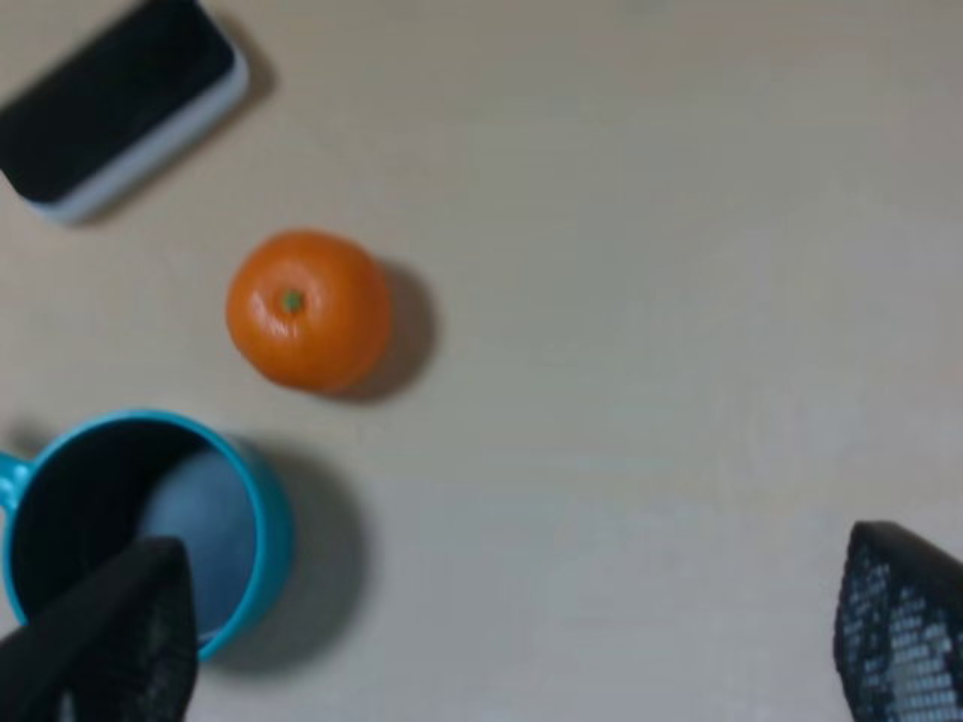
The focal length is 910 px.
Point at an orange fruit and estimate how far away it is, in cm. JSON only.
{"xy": [309, 309], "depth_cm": 40.4}
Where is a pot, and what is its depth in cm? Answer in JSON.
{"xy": [143, 521], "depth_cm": 45.6}
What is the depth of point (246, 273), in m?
0.414
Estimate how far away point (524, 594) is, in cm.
44.1
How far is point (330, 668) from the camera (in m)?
0.441
